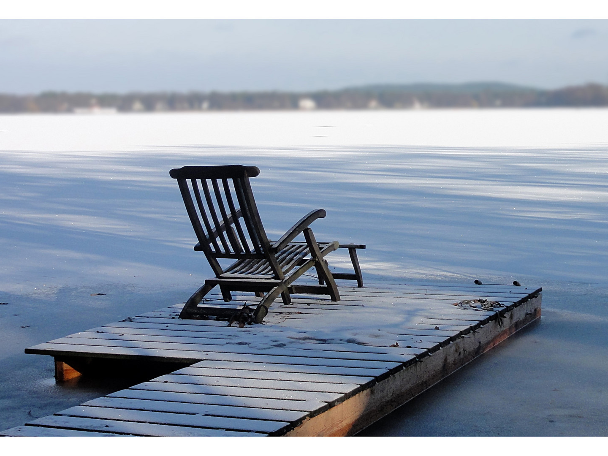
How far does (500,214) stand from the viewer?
1055 centimetres

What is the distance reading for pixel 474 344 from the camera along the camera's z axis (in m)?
4.56

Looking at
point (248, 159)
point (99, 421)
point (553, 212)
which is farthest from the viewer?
point (248, 159)

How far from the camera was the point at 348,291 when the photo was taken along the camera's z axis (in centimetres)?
558

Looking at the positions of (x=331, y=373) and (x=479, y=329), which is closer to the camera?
(x=331, y=373)

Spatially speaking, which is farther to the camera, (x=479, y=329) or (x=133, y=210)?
(x=133, y=210)

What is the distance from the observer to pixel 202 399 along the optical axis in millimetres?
3279

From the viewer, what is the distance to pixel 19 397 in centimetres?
389

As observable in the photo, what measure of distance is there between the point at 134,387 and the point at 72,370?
0.94 m

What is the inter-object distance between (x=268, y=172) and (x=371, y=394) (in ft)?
42.6

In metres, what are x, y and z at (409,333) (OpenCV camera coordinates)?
(0.59, 0.58, 4.37)

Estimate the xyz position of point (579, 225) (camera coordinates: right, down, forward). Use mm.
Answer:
(3318, -28, 9514)

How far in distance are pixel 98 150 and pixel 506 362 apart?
20.7 metres

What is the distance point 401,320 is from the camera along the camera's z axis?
4698 mm

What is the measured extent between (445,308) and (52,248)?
15.8ft

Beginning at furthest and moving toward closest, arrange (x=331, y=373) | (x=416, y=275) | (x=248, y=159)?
(x=248, y=159), (x=416, y=275), (x=331, y=373)

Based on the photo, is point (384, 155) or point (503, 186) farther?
point (384, 155)

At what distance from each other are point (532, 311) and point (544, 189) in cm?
822

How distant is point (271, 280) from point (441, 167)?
520 inches

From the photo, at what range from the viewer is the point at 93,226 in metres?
9.81

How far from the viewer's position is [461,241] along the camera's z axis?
336 inches

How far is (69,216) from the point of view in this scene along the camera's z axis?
10.8 m

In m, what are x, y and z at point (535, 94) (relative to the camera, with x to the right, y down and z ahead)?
(3.01, -1.74, 10.26)
